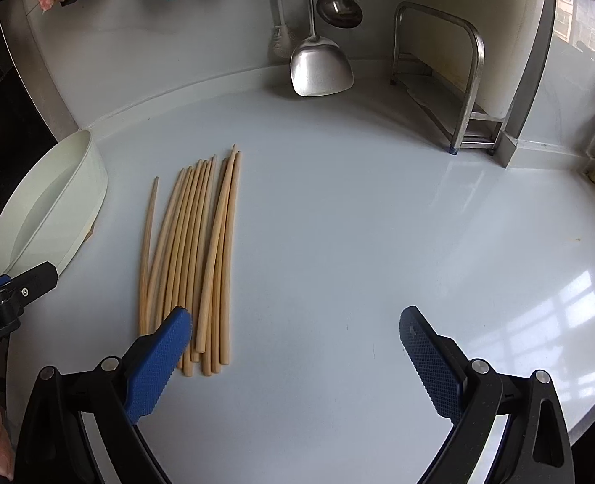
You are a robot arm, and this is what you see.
* **the spot at (x=326, y=222) vs the steel spatula seen at (x=319, y=66) nearer camera:** the spot at (x=326, y=222)
* **camera-nearest of the spot at (x=179, y=162) and the spot at (x=413, y=234):** the spot at (x=413, y=234)
* **depth to the metal rack seen at (x=458, y=94):** 30 cm
* **the spot at (x=435, y=200) z distance from camera:** 25 cm
